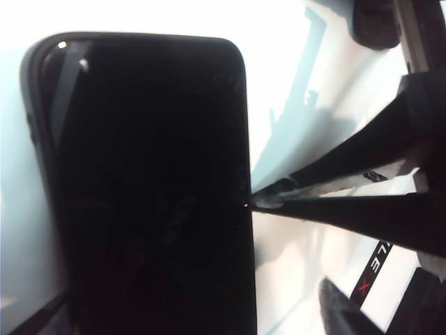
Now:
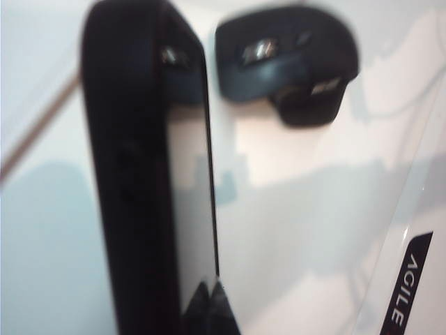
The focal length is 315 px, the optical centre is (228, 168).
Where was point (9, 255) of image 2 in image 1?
out of view
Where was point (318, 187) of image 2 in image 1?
[350, 121]
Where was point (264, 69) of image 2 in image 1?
out of view
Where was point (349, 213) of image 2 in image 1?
hidden
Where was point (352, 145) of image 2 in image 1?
[387, 86]
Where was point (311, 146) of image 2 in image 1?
[358, 73]
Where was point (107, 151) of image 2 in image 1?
on the gripper
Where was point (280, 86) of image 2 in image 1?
out of view
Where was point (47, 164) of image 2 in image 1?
out of view
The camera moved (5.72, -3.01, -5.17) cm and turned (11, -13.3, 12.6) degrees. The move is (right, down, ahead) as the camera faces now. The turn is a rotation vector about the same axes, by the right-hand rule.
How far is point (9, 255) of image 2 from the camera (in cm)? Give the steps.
Match in image 1: out of view, so can't triangulate
Depth by eye ~ 15.2 cm
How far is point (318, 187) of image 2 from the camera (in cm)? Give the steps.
Match in image 1: (350, 121)
Lens distortion: small
With the camera's turn undone = (350, 121) rotated by (-11, 13.3, -12.6) degrees = (432, 143)
Disparity in x = 432 - 318 = 114 px
Pixels from centre = 432 - 228 = 204 px
Depth = (focal length * move right - pixels from centre * move ahead) / disparity = (315 * 5.72 - 204 * (-5.17)) / 114 = (1801.8 - (-1054.68)) / 114 = 2856.48 / 114 = 25.1 cm
